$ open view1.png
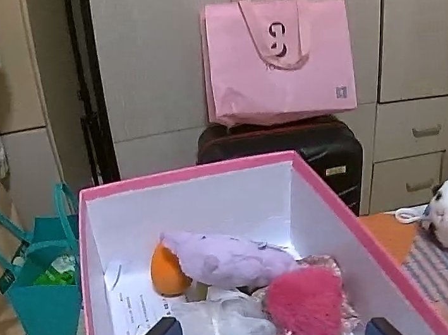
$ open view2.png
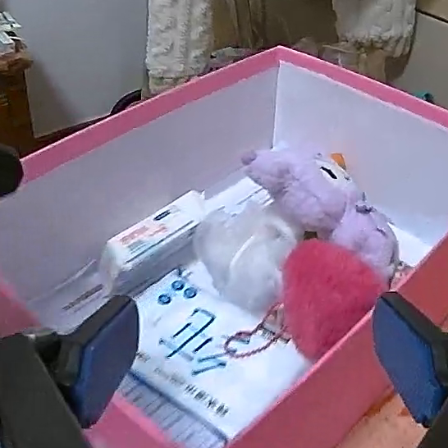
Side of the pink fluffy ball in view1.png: right.
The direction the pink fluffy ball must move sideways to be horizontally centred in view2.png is left.
